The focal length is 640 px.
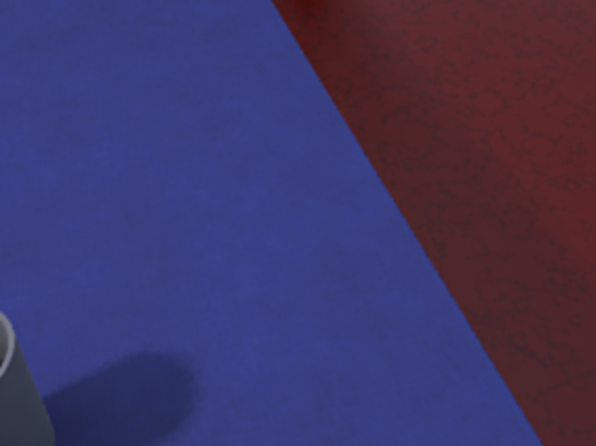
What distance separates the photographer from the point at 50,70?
71.2cm

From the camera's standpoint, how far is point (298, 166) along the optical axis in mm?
595

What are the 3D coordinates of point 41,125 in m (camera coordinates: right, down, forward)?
(-0.256, -0.097, 0.644)

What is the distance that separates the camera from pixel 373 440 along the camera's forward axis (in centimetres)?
41.1

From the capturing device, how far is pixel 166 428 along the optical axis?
421 mm

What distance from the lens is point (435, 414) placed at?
1.386ft

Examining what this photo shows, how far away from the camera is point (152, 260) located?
52.0 centimetres

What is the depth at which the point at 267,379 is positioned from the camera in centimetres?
44.4

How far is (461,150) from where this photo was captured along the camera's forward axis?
1.97m

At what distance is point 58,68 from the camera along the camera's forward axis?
2.344ft
